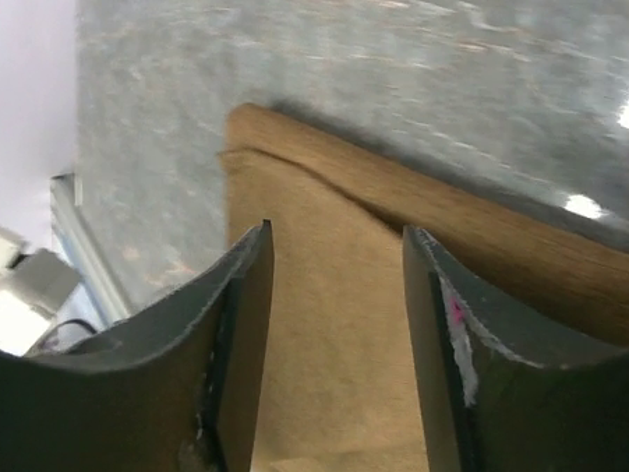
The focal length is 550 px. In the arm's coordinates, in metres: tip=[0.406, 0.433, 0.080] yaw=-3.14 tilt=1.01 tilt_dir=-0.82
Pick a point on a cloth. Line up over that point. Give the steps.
Cloth: pixel (339, 419)
Where the gripper would land: (455, 203)
Error right in the picture ≈ -0.060 m
Error up in the picture ≈ -0.115 m
Picture right, in the arm's axes = (cos(yaw), sin(yaw)) = (cos(-3.14), sin(-3.14)) = (-1.000, -0.002)
Picture up, in the arm's axes = (-sin(yaw), cos(yaw)) = (0.002, -1.000)
Move = error right × picture right + error up × picture up = -0.060 × (-1.000, -0.002) + (-0.115) × (0.002, -1.000) = (0.060, 0.115) m
Goal = tip + move = (0.406, 0.433) + (0.060, 0.115) = (0.466, 0.548) m
Distance to move = √(0.060² + 0.115²) = 0.130 m
Lined up to begin with (within 0.02 m)? 0.130 ≥ 0.02, so no
